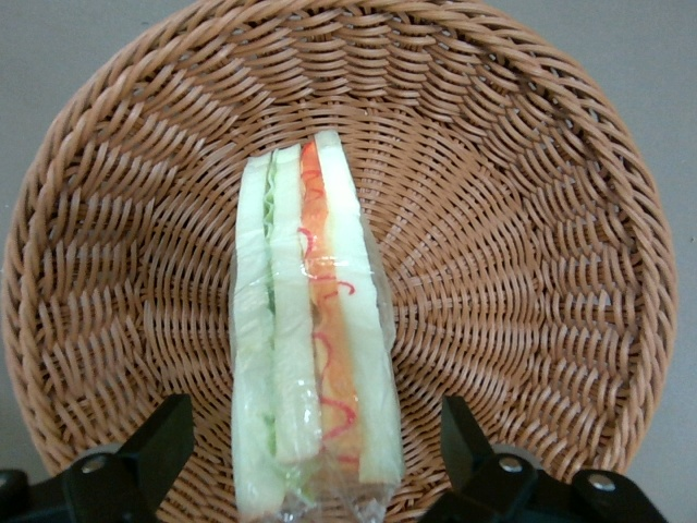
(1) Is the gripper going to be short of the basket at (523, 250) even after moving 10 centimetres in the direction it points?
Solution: Nope
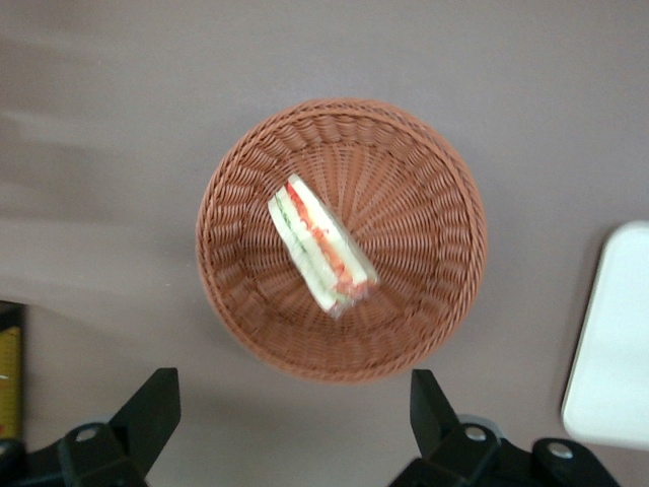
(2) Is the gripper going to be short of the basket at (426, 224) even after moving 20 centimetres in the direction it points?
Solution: Yep
